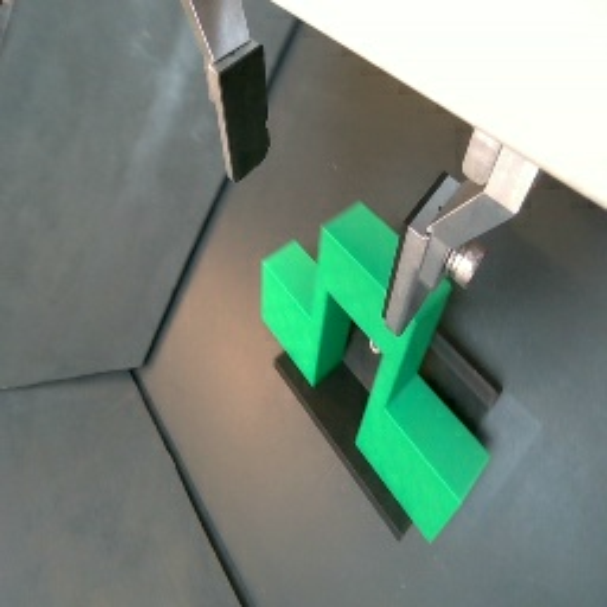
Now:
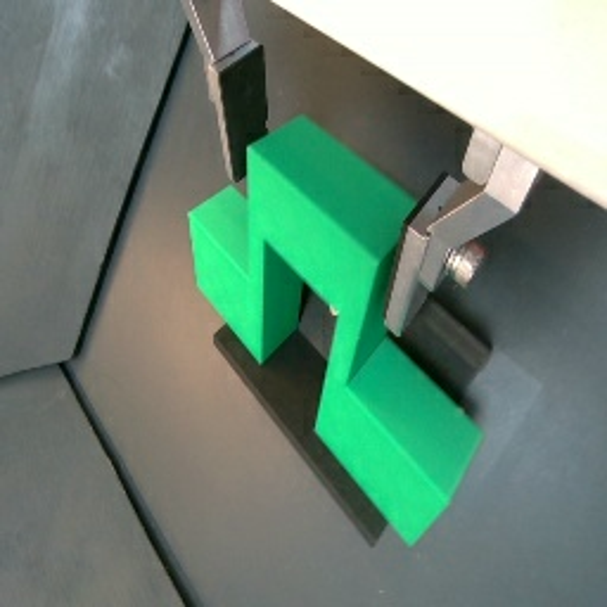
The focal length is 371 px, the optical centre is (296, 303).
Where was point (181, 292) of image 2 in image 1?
[241, 319]
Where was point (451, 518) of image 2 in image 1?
[464, 527]
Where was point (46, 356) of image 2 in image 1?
[121, 362]
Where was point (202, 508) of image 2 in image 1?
[251, 504]
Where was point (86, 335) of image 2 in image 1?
[154, 347]
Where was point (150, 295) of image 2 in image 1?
[214, 319]
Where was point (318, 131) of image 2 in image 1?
[373, 217]
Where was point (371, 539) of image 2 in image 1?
[398, 533]
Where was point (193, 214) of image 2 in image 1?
[266, 263]
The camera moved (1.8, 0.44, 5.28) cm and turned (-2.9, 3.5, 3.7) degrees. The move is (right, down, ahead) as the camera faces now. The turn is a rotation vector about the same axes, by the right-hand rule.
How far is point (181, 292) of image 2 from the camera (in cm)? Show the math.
Match in image 1: (241, 319)
Lens distortion: small
With the camera's turn undone = (241, 319) rotated by (2.9, -3.5, -3.7) degrees = (218, 305)
Shift in x = 218 − 181 = 37 px
Pixels from centre = 218 − 296 = -78 px
Depth = (focal length × move right − pixels from centre × move ahead) ÷ shift = (371 × 1.8 − (-78) × 5.28) ÷ 37 = (667.8 − (-411.84)) ÷ 37 = 1079.64 ÷ 37 = 29.2 cm
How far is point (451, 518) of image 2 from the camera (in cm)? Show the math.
Match in image 1: (464, 527)
Lens distortion: small, but non-square pixels can throw off triangulation
Depth by eye ≈ 18.8 cm
